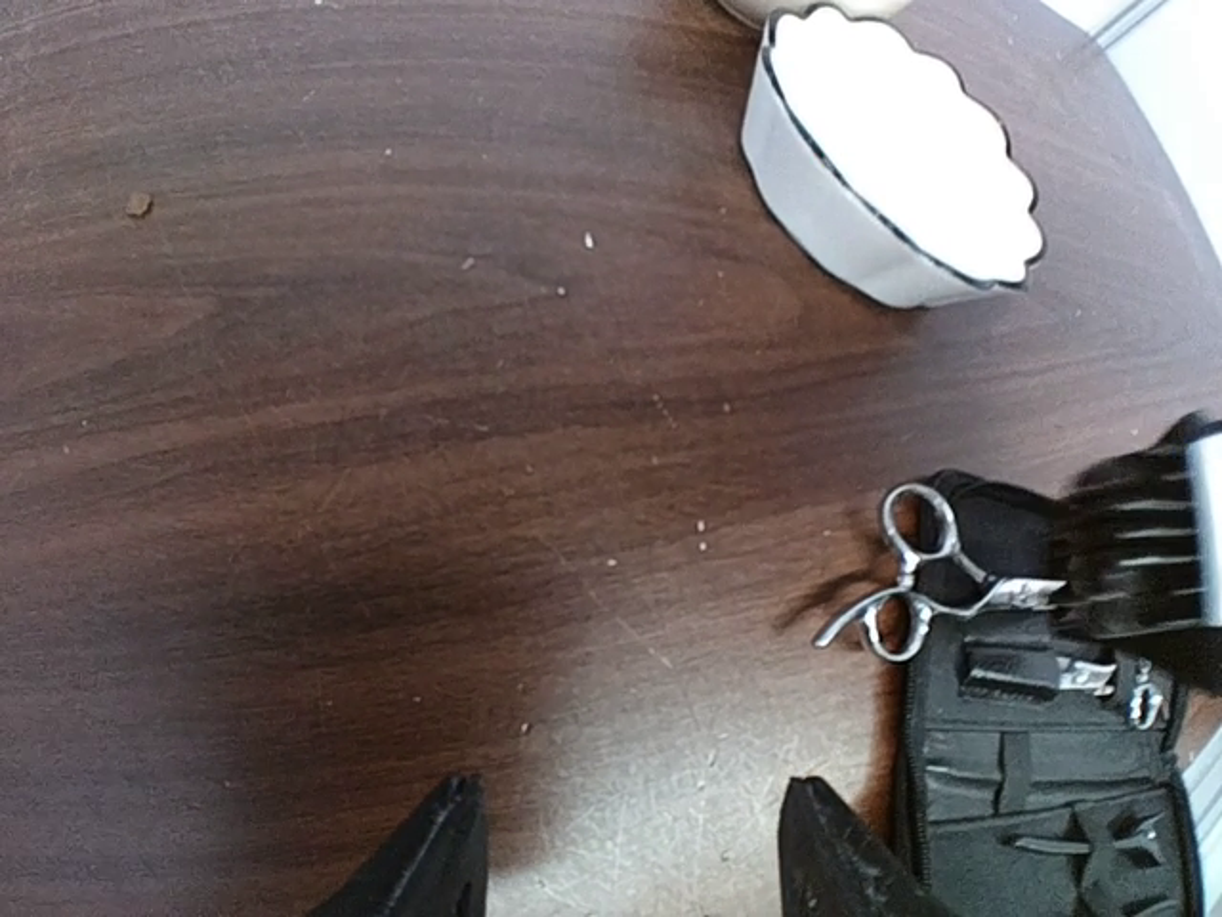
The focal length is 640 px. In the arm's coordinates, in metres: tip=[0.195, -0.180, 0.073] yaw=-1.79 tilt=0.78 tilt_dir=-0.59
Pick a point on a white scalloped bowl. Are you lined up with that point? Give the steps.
White scalloped bowl: at (888, 172)
Where the gripper would land if lowered straight down: (547, 757)
Offset right in the picture ≈ 0.097 m
Offset up in the picture ≈ 0.176 m
Picture right, in the arm's axes = (cos(yaw), sin(yaw)) = (cos(-1.79), sin(-1.79)) = (-0.217, -0.976)
Picture up, in the arm's axes = (-sin(yaw), cos(yaw)) = (0.976, -0.217)
Move = offset right · picture right + offset up · picture up = 0.097 · (-0.217, -0.976) + 0.176 · (0.976, -0.217) = (0.151, -0.133) m
Target = tip + move = (0.195, -0.180) + (0.151, -0.133) = (0.346, -0.313) m
Length of the move = √(0.151² + (-0.133)²) = 0.201 m
Lined up (within 0.02 m)? 0.201 ≥ 0.02, so no
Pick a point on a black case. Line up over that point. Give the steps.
Black case: at (1003, 774)
Where the gripper would land if lowered straight down: (547, 757)
Offset right in the picture ≈ 0.160 m
Offset up in the picture ≈ -0.023 m
Picture right, in the arm's axes = (cos(yaw), sin(yaw)) = (cos(-1.79), sin(-1.79)) = (-0.217, -0.976)
Picture up, in the arm's axes = (-sin(yaw), cos(yaw)) = (0.976, -0.217)
Move = offset right · picture right + offset up · picture up = 0.160 · (-0.217, -0.976) + (-0.023) · (0.976, -0.217) = (-0.057, -0.151) m
Target = tip + move = (0.195, -0.180) + (-0.057, -0.151) = (0.138, -0.331) m
Length of the move = √((-0.057)² + (-0.151)²) = 0.161 m
Lined up already (within 0.02 m)? 0.161 ≥ 0.02, so no
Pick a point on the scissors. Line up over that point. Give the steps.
Scissors: at (1020, 593)
Where the gripper would land if lowered straight down: (547, 757)
Offset right in the picture ≈ 0.171 m
Offset up in the picture ≈ 0.043 m
Picture right, in the arm's axes = (cos(yaw), sin(yaw)) = (cos(-1.79), sin(-1.79)) = (-0.217, -0.976)
Picture up, in the arm's axes = (-sin(yaw), cos(yaw)) = (0.976, -0.217)
Move = offset right · picture right + offset up · picture up = 0.171 · (-0.217, -0.976) + 0.043 · (0.976, -0.217) = (0.005, -0.176) m
Target = tip + move = (0.195, -0.180) + (0.005, -0.176) = (0.200, -0.356) m
Length of the move = √(0.005² + (-0.176)²) = 0.176 m
Lined up already (within 0.02 m)? 0.176 ≥ 0.02, so no
